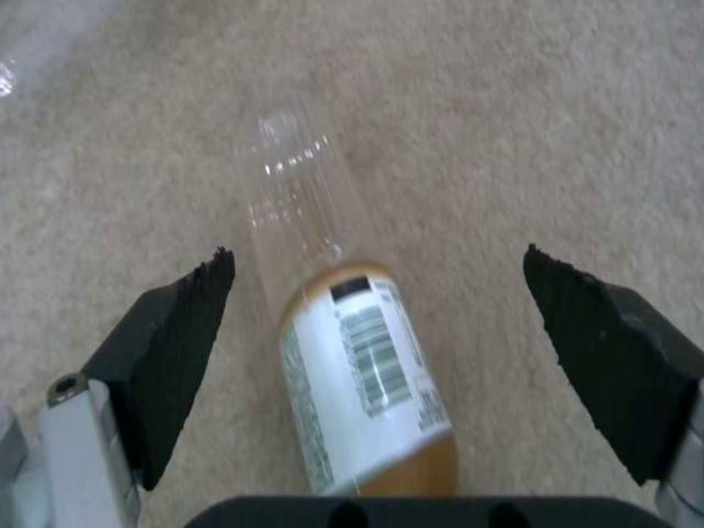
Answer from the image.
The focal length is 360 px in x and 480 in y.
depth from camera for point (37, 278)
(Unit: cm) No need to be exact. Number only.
22

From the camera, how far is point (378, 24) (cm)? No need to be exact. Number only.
24

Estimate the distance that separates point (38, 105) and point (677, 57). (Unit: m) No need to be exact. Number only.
0.42

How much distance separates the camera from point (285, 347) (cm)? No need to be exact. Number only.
13

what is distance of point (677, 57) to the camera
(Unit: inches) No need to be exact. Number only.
7

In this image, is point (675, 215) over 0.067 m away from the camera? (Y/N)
Y.

